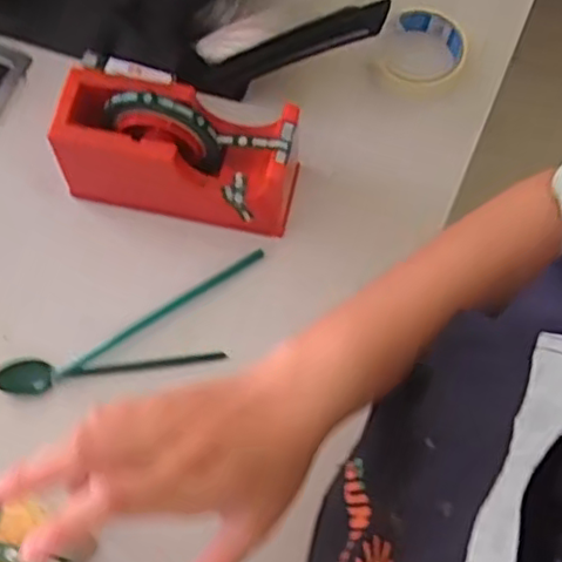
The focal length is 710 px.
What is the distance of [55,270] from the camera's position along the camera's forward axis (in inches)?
25.82

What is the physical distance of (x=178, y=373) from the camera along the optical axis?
0.605 m

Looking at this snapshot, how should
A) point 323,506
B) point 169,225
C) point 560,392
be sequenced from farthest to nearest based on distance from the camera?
point 169,225 → point 323,506 → point 560,392

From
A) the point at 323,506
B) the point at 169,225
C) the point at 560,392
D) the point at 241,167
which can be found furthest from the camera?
the point at 169,225

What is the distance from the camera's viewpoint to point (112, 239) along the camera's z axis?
2.175 feet

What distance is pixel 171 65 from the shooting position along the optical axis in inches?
26.83

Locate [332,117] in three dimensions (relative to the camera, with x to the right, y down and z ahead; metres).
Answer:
(0.048, -0.156, 0.700)

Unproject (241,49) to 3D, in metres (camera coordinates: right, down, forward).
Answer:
(-0.036, -0.199, 0.628)

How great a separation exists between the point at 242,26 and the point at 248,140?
0.110m

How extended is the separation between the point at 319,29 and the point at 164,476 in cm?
41.1

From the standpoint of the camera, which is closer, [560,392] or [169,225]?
[560,392]

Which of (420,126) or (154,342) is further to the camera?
(420,126)

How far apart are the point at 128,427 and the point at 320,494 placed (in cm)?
25.0

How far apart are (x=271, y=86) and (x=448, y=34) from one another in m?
0.193

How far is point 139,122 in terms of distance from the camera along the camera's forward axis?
57.7cm

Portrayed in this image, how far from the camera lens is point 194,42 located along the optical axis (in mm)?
655

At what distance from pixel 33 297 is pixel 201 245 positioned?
16.4cm

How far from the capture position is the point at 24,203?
2.135 feet

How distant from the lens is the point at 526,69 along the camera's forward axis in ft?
5.580

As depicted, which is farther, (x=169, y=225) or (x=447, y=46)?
(x=447, y=46)

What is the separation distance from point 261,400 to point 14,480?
0.409 ft

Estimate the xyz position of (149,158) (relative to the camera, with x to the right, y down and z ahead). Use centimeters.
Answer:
(-10.8, -9.9, 57.9)

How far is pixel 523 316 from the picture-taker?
1.074 ft
